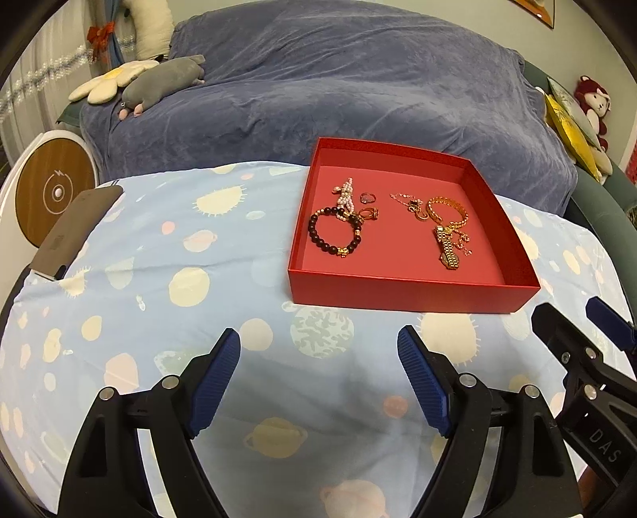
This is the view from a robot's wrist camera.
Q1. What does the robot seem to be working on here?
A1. Sorting or handling jewelry

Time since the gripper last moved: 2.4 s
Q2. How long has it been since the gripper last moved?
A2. 2.4 s

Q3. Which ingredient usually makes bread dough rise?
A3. Yeast

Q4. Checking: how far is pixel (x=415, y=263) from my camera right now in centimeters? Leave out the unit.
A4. 24.5

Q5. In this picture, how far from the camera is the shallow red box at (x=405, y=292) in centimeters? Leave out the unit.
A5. 18.5

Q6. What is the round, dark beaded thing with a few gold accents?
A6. It looks like a beaded bracelet.

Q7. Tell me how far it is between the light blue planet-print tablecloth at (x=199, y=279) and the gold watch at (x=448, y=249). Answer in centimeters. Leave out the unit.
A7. 26.3

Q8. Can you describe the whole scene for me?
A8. Black robot grippers with blue pads reach over a table covered in a pale blue, planet-patterned cloth. An open red box on it holds several pieces of jewelry. Behind the table is a sofa draped with a grayish-blue blanket, with plush toys and cushions around it.

